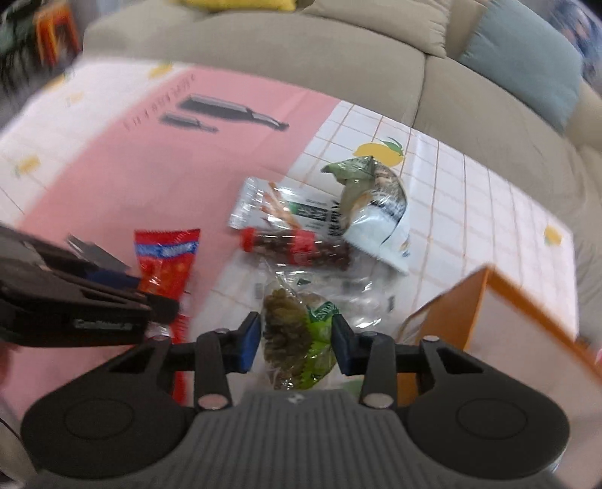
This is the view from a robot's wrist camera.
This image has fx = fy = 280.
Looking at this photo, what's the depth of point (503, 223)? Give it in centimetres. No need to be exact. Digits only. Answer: 31
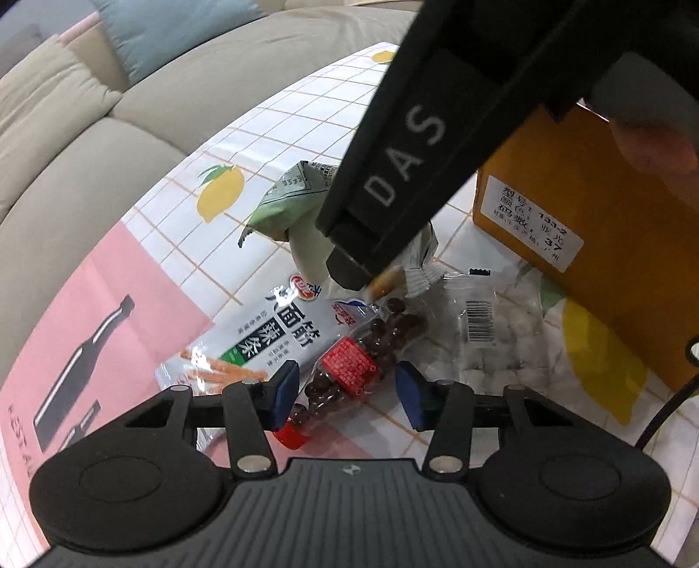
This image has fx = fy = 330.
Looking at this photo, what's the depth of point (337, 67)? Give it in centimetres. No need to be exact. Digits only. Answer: 39
